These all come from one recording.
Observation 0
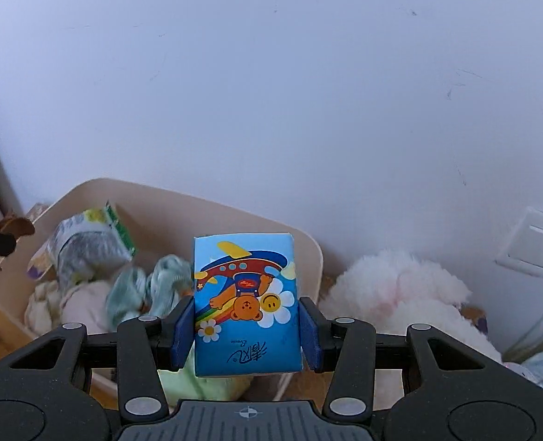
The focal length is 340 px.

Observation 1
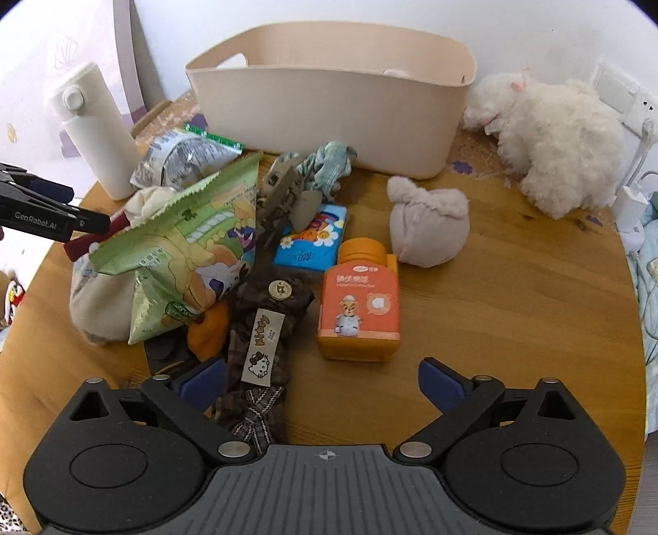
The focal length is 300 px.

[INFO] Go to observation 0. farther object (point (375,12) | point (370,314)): point (370,314)
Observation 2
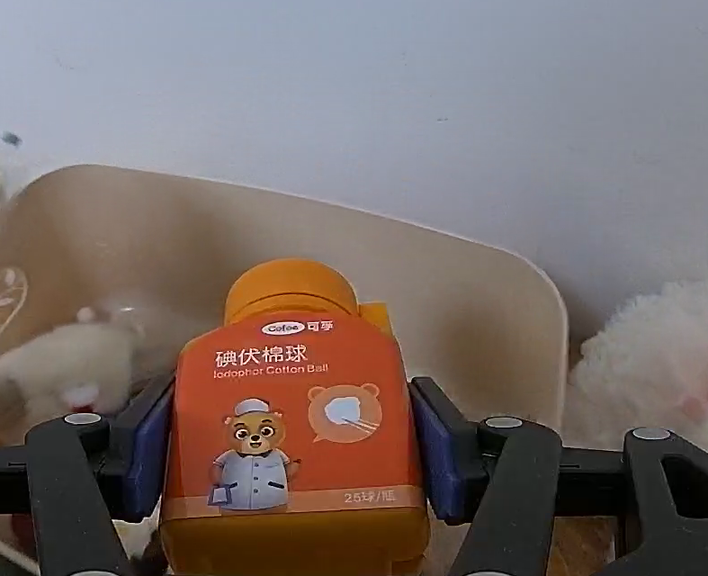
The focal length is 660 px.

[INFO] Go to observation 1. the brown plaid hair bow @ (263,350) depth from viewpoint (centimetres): 18.2
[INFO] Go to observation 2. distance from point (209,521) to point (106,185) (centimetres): 29.8
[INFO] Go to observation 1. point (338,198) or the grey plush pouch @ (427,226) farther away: point (338,198)
